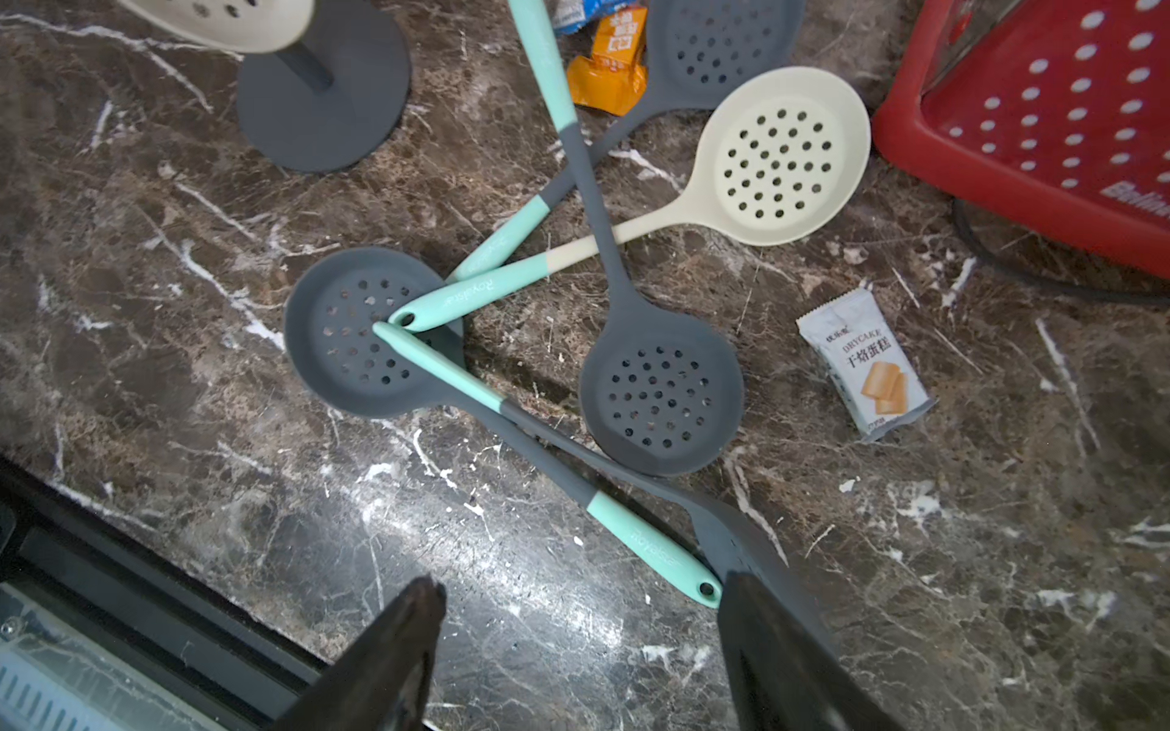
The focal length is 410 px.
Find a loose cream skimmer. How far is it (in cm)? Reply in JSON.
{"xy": [784, 155], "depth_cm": 27.6}
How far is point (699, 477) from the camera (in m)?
0.276
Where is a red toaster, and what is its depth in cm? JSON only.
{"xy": [1045, 120], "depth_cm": 21.7}
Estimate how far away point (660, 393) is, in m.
0.268
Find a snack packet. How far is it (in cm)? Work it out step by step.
Pixel: (867, 363)
Edge pixels: (834, 383), (899, 344)
Span in the image = sqrt((899 - 834)**2 + (383 - 344)**2) = 76 px
True span ~ 4.7 cm
Depth = focal length * true span / span in the image = 410 * 4.7 / 76 = 25.4 cm
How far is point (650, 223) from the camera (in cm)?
28.0
